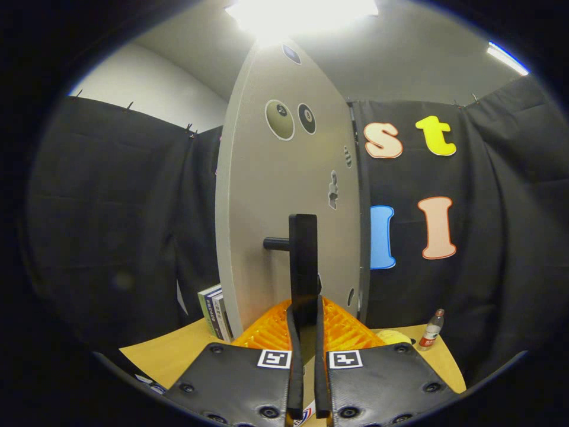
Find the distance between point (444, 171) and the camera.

66.5 cm.

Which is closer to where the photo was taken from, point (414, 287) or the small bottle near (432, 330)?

The small bottle near (432, 330).

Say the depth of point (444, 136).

66.5 cm.

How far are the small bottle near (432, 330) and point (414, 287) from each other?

29.9 cm.

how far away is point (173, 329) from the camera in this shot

79.1 cm.

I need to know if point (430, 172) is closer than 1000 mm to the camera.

Yes.

